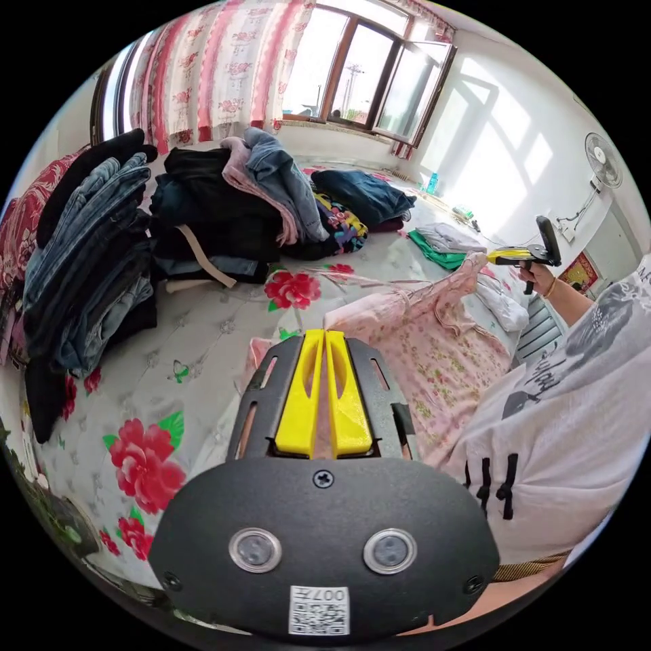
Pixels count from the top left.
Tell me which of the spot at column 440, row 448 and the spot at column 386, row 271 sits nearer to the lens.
the spot at column 440, row 448
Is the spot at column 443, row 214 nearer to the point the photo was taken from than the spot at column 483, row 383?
nope
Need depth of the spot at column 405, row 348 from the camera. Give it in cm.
approx. 41.9cm
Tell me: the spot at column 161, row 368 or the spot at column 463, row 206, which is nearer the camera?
the spot at column 161, row 368
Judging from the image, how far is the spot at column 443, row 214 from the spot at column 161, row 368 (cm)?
approx. 181.2cm
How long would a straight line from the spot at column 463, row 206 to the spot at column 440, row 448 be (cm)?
approx. 209.3cm
